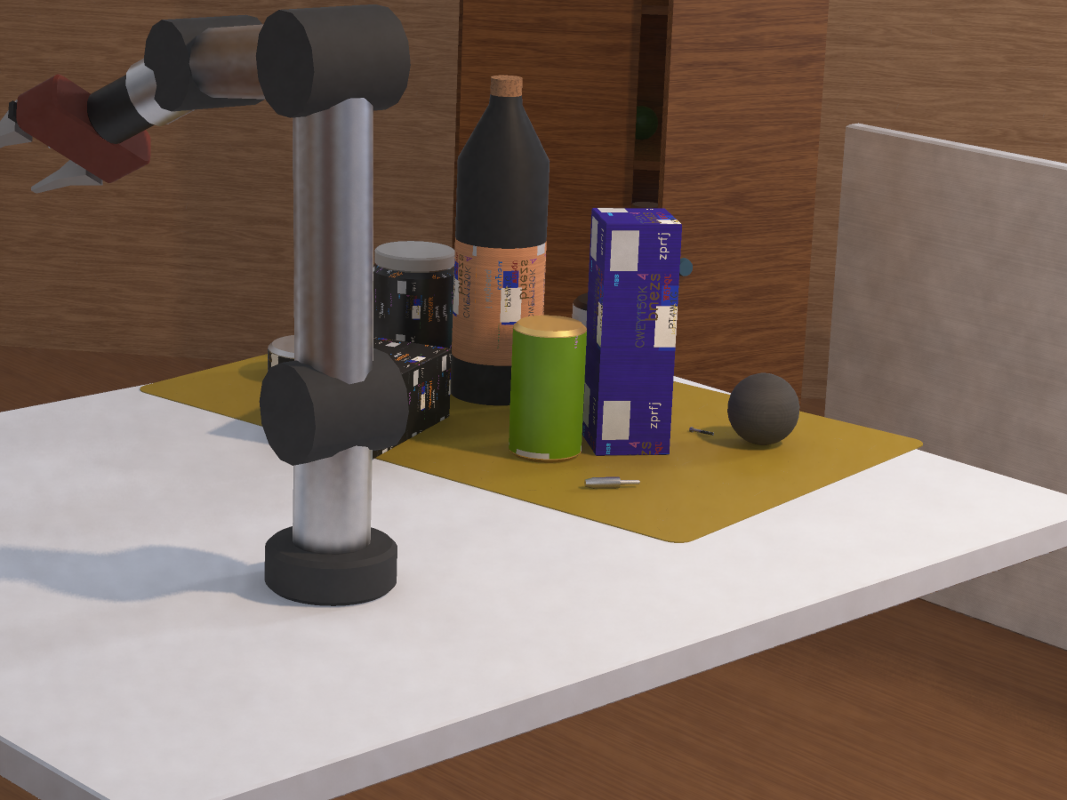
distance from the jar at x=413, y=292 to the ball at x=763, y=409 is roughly 38 centimetres
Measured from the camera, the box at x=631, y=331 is 228 centimetres away.
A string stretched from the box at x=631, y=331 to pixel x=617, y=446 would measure 11 centimetres.
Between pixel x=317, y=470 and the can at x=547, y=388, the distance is 40 centimetres.
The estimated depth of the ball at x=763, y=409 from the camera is 232 centimetres.
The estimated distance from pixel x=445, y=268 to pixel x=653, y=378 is 30 centimetres.
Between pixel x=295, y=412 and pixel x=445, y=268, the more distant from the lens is pixel x=445, y=268.
